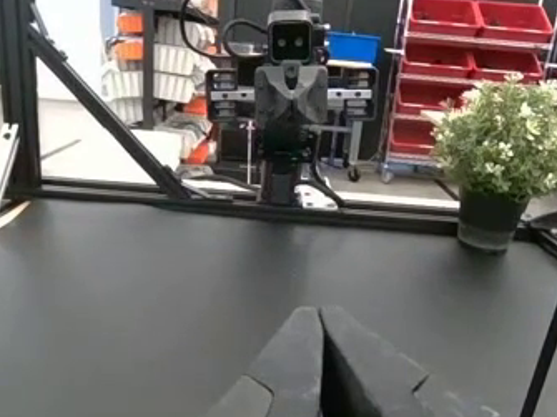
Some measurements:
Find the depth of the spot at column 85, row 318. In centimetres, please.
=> 45.8
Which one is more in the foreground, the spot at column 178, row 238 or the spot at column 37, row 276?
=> spot at column 37, row 276
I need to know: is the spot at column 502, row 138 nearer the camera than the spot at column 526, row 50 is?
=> yes
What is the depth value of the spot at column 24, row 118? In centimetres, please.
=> 72.3
